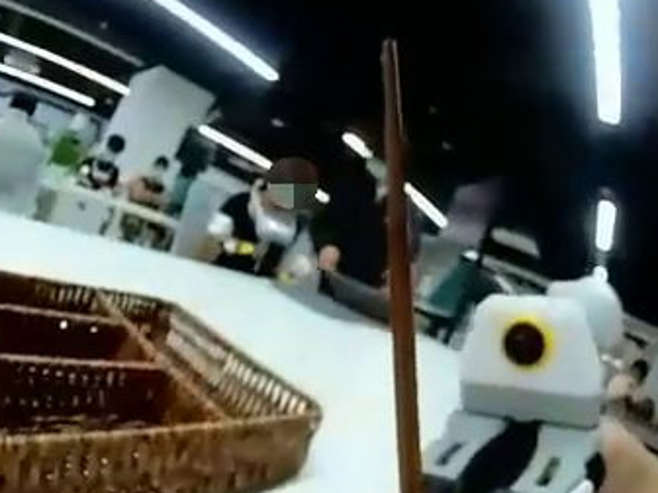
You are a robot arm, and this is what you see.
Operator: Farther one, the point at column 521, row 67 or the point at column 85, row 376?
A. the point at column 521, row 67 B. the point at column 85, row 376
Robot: A
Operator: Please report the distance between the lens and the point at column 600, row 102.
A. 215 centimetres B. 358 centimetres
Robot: A
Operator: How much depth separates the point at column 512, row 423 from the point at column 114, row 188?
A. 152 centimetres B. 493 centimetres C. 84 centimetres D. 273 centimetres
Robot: D
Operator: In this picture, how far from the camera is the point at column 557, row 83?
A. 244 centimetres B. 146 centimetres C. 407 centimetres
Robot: A
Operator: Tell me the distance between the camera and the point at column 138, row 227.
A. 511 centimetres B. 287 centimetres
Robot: B
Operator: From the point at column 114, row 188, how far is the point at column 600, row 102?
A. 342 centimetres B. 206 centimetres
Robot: A
